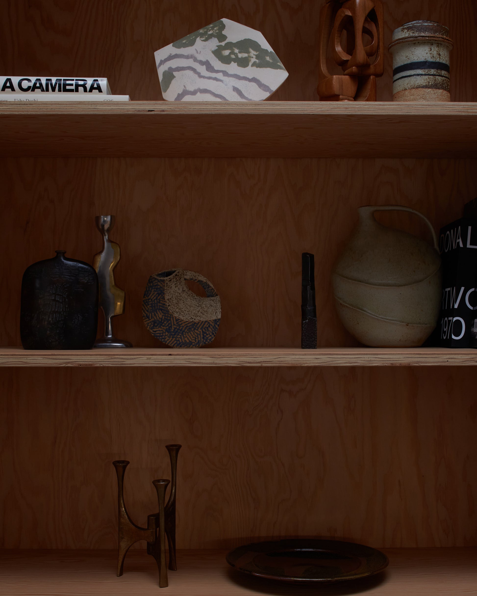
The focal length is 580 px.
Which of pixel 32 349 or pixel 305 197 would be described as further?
pixel 305 197

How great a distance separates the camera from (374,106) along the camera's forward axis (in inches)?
41.9

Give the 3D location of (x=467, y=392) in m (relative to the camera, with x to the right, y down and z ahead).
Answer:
(0.54, 0.22, 1.37)

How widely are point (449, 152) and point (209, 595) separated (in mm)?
1068

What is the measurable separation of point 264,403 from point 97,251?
53 centimetres

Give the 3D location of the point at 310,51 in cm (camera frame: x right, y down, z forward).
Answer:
(17, -59, 139)

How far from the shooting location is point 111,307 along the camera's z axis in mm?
1272

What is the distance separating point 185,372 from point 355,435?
425 mm

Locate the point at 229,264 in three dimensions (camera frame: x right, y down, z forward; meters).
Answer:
(-0.02, -0.08, 1.38)

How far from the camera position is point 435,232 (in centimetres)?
136

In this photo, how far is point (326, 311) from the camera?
54.4 inches

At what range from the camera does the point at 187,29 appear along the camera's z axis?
139 cm

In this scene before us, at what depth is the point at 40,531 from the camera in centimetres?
134

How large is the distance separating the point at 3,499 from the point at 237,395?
1.94 feet

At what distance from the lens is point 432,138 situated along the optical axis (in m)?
1.21

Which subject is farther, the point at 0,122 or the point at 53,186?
the point at 53,186

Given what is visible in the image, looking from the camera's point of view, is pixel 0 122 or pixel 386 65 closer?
pixel 0 122

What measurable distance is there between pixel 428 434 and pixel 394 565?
30 centimetres

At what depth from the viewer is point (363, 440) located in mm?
1363

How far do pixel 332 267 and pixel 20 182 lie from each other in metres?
0.76

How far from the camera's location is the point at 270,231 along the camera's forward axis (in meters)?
1.38
